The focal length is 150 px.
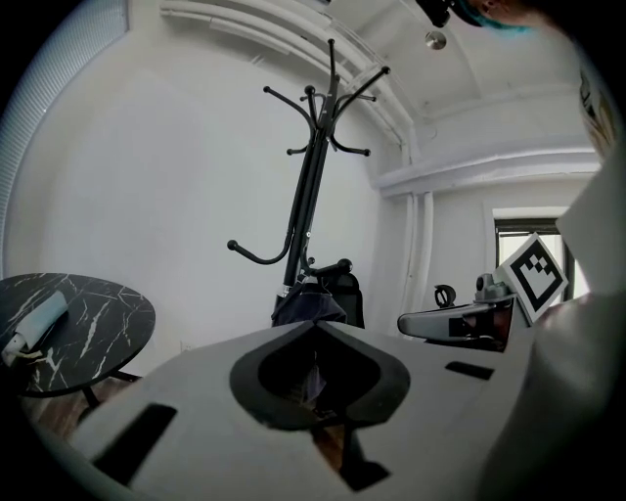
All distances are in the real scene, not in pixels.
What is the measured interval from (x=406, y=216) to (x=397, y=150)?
3.176 ft

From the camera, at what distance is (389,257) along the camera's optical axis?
1.518 m

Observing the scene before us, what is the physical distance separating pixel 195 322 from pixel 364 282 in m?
1.440

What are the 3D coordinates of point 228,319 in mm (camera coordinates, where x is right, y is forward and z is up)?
(-515, 773, -427)

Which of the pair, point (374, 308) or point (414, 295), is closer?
point (414, 295)

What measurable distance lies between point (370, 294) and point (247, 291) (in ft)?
4.083

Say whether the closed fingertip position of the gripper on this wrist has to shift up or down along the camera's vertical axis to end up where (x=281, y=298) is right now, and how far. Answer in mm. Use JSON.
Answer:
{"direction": "down", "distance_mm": 46}

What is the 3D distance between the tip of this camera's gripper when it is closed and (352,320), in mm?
1082

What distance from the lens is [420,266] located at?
1.222 metres

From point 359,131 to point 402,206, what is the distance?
1.006 meters

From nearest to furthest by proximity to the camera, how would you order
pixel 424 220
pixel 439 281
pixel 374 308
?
1. pixel 439 281
2. pixel 424 220
3. pixel 374 308

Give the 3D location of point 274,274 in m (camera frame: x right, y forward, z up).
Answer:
(-0.255, 0.935, -0.166)

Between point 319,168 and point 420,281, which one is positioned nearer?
point 319,168

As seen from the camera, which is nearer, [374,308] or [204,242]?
[204,242]

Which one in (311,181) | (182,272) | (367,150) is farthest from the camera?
(182,272)

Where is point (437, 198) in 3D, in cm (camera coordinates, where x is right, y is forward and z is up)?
(132.7, 126.0, 54.6)

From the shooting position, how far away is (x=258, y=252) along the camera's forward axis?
88.0cm

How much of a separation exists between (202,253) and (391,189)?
1861 millimetres

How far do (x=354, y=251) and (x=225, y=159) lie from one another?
1246 millimetres

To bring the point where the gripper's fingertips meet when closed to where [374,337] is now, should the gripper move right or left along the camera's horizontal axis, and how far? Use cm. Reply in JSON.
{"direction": "right", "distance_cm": 2.8}

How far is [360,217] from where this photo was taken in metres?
1.400

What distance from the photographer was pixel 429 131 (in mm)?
1238

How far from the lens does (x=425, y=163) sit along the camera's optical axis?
105.7 cm

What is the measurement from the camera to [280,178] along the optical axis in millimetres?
940

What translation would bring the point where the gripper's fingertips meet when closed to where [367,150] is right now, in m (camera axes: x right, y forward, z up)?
(0.141, 0.242, 0.329)

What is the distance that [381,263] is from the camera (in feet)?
5.084

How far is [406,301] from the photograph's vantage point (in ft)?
4.089
